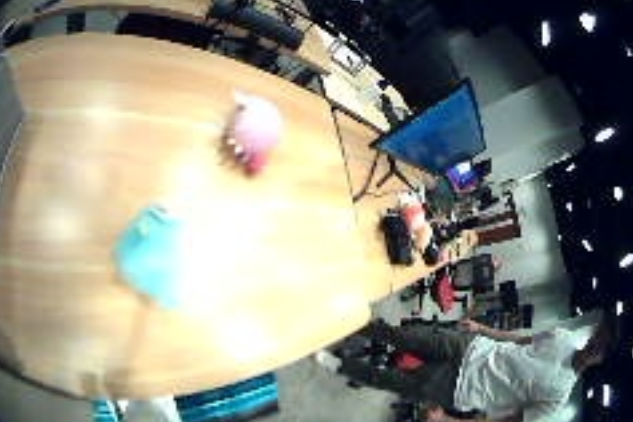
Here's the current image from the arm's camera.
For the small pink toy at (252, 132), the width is 3.9 inches.
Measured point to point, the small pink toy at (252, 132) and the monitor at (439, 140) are 28.2 inches apart.
